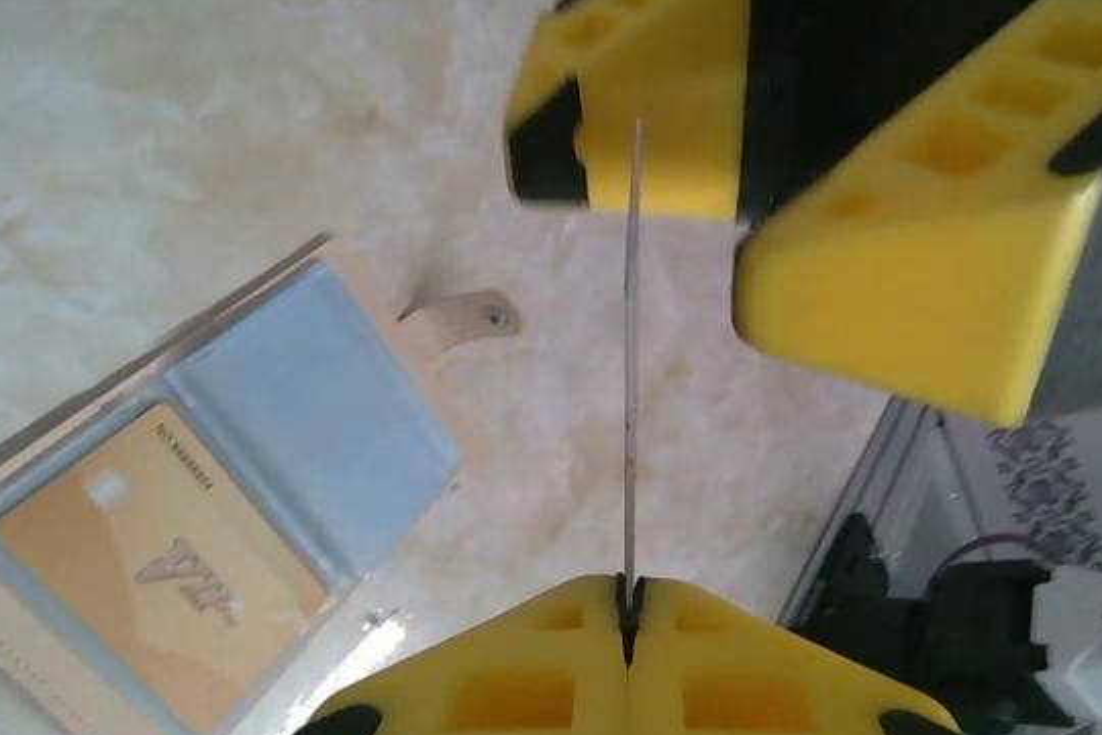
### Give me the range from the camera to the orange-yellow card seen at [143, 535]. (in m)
0.231 m or so.

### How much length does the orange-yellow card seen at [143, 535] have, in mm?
Probably 84 mm.

